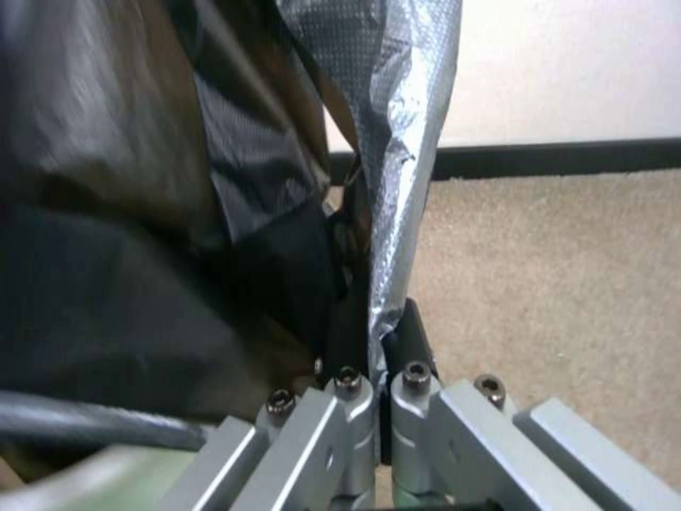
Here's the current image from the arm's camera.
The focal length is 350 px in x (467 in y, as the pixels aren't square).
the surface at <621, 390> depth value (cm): 47.0
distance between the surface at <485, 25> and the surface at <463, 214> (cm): 23.8
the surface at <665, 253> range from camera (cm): 59.7
